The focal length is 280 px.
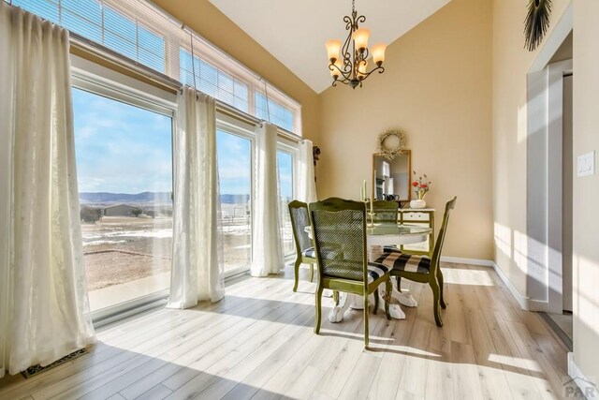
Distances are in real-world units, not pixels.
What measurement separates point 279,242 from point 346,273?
198cm

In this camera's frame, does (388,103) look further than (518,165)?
Yes

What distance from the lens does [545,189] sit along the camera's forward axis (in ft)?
7.95

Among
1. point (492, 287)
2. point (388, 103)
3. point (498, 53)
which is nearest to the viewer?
point (492, 287)

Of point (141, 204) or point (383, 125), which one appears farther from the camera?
point (383, 125)

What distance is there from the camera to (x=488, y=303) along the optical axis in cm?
271

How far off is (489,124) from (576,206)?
3290mm

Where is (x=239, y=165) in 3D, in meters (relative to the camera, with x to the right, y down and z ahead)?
(-0.80, -0.46, 3.72)

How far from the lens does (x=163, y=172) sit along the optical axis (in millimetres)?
2742

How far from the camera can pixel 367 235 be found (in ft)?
6.50

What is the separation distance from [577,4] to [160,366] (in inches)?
123

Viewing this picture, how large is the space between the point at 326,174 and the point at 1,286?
459 cm

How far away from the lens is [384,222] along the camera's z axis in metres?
3.38

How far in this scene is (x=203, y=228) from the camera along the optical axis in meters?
2.79

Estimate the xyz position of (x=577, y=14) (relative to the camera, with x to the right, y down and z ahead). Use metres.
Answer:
(1.51, -1.00, 1.51)

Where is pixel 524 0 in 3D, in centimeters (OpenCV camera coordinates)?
(202, -179, 250)

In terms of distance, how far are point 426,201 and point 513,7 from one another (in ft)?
8.73

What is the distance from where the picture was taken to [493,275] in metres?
3.70

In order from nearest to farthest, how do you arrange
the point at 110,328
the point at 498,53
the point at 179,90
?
1. the point at 110,328
2. the point at 179,90
3. the point at 498,53

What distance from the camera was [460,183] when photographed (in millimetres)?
4418

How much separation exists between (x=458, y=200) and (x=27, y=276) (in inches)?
197

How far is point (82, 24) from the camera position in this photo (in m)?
2.03

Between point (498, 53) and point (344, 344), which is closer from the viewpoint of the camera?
point (344, 344)
